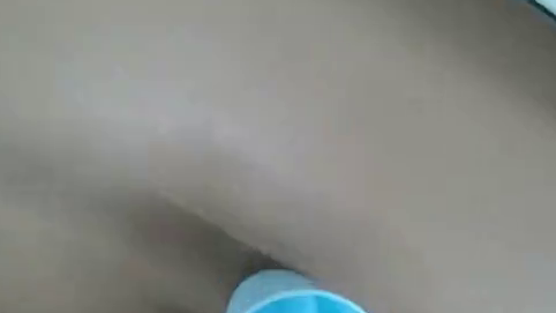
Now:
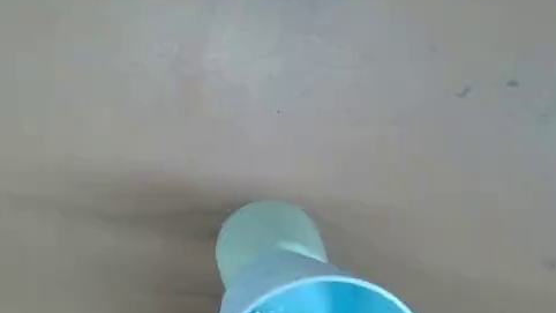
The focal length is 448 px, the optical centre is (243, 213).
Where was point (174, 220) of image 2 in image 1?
out of view
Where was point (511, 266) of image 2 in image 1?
out of view
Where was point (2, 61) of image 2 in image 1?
out of view
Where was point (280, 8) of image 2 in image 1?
out of view
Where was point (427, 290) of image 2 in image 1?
out of view
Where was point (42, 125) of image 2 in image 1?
out of view
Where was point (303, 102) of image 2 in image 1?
out of view
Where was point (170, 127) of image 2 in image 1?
out of view
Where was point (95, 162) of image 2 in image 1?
out of view
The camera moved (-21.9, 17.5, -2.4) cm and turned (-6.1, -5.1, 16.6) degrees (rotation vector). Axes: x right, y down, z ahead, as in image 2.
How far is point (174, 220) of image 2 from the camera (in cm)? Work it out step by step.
Match in image 1: out of view, so can't triangulate
Depth by eye ≈ 30.9 cm
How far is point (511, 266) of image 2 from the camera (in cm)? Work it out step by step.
Match in image 1: out of view, so can't triangulate
Depth by eye ≈ 32.8 cm
